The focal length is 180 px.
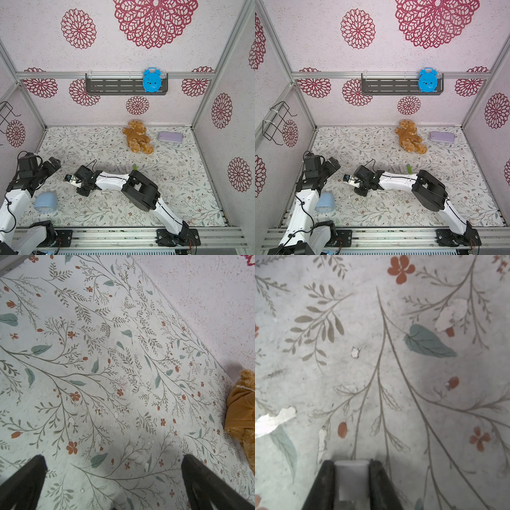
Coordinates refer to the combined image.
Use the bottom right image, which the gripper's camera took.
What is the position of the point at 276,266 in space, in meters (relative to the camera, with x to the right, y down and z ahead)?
(-0.069, -0.071, 0.101)

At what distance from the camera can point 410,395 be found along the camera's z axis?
0.362ft

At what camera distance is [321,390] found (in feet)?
0.329

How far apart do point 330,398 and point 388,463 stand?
4.8 centimetres

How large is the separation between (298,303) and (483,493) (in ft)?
0.493

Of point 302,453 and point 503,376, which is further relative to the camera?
point 503,376

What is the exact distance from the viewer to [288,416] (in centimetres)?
9.5

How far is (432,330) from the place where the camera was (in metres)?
0.117

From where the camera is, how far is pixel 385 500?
0.233 ft

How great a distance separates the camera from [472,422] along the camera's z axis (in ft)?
0.382

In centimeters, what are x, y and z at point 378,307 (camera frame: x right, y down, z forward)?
(-0.3, -4.5, 11.2)

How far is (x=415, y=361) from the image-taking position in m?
0.113

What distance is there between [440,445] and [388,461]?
0.032 meters

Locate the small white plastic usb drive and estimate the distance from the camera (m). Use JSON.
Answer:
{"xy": [351, 479], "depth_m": 0.093}

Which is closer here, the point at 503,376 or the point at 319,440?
the point at 319,440

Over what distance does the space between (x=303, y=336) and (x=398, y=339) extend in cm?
5.9

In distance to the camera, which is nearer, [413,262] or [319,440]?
[319,440]

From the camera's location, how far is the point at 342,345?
0.345 ft
